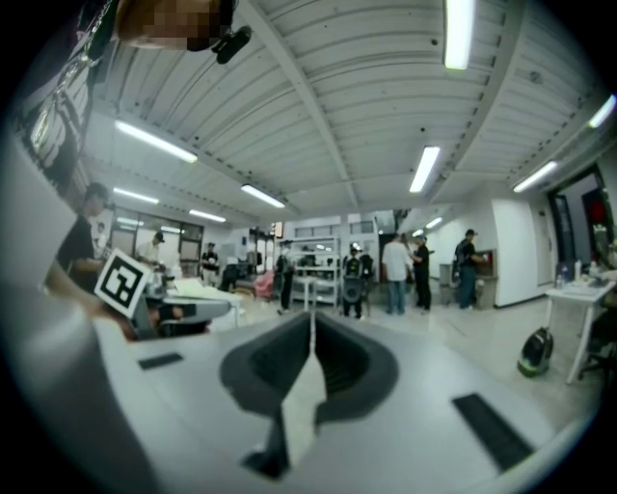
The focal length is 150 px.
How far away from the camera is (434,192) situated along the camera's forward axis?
9.016 feet

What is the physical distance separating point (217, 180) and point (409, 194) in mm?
4745

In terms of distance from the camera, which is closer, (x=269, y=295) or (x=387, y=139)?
(x=387, y=139)

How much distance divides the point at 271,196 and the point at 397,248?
9.608ft

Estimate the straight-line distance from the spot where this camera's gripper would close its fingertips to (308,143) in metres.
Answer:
2.397

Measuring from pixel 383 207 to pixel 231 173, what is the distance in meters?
3.832

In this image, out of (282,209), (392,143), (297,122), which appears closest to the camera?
(297,122)

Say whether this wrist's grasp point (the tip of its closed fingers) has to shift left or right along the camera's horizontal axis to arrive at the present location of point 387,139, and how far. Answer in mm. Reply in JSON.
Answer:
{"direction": "right", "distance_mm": 1092}

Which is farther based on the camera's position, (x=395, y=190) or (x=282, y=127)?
(x=395, y=190)

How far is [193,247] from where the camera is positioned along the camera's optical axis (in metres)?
5.081

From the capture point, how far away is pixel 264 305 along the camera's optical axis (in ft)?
11.895

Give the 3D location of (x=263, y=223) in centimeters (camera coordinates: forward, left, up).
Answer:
(548.8, 194.2, 77.3)

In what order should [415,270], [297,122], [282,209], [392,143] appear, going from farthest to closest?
[282,209] > [415,270] > [392,143] > [297,122]

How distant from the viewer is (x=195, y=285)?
1.544m

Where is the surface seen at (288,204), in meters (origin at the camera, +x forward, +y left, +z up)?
(4.215, 0.728, 1.167)

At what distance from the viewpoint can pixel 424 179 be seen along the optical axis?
1910 millimetres

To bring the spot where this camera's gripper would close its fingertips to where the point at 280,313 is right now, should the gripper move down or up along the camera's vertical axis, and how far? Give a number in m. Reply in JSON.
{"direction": "down", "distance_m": 1.548}

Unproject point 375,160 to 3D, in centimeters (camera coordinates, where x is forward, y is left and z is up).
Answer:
(223.1, -109.8, 144.9)

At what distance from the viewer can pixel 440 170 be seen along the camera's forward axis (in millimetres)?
2130

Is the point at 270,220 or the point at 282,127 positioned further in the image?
the point at 270,220

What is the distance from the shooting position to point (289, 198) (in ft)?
12.803

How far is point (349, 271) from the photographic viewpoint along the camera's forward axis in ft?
8.470

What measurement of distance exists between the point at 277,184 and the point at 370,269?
393.4cm

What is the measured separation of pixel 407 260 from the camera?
271.7cm

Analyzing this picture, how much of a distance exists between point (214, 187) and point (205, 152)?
4.444 feet

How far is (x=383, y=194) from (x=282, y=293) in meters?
3.516

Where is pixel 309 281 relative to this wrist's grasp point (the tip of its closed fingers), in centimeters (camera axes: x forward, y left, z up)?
(327.9, 6.6, -86.4)
